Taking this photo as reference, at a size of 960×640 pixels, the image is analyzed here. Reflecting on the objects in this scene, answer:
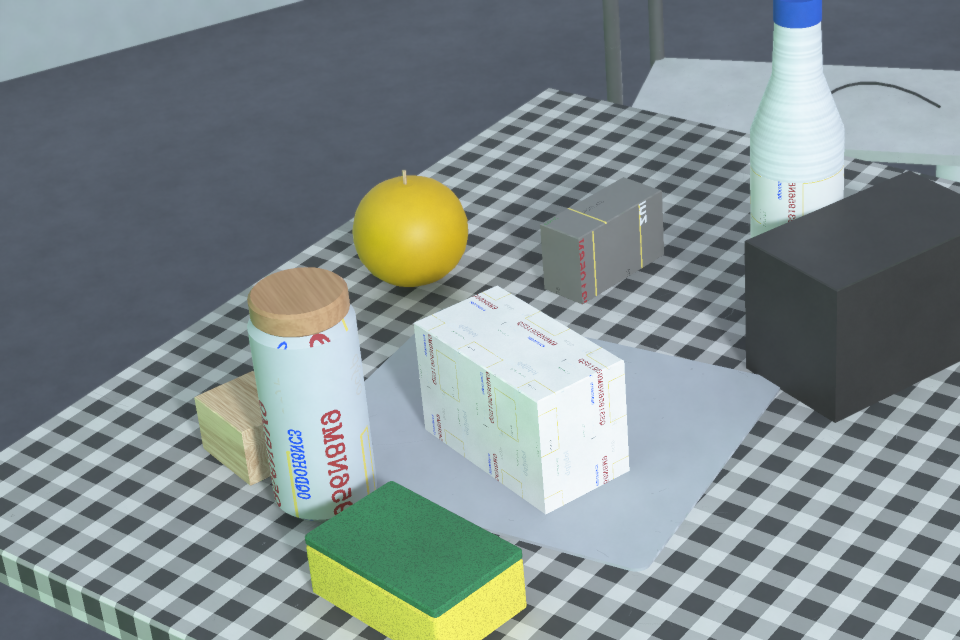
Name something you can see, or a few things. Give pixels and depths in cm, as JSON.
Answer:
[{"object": "sponge", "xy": [415, 568], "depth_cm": 108.7}]

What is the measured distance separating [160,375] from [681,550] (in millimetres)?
401

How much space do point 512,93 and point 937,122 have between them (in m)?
0.988

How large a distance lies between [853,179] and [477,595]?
584mm

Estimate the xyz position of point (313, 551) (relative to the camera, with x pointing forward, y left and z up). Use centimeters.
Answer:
(111.9, 9.3, -12.9)

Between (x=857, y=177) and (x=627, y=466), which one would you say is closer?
(x=627, y=466)

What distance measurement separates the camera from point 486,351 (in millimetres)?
1193

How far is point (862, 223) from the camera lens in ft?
4.144

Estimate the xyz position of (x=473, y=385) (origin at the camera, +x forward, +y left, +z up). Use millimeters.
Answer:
(1197, 4, -39)

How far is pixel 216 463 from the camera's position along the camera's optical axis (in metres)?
1.260

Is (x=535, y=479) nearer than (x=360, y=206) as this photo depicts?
Yes

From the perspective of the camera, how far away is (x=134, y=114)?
3.568 metres

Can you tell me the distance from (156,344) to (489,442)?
173.7 centimetres

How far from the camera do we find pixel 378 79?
361.6 centimetres

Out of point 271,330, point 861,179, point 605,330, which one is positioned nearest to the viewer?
point 271,330

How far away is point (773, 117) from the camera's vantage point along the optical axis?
4.155ft

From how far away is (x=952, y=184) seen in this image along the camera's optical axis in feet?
4.923

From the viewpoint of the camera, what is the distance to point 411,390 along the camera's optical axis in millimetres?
1311
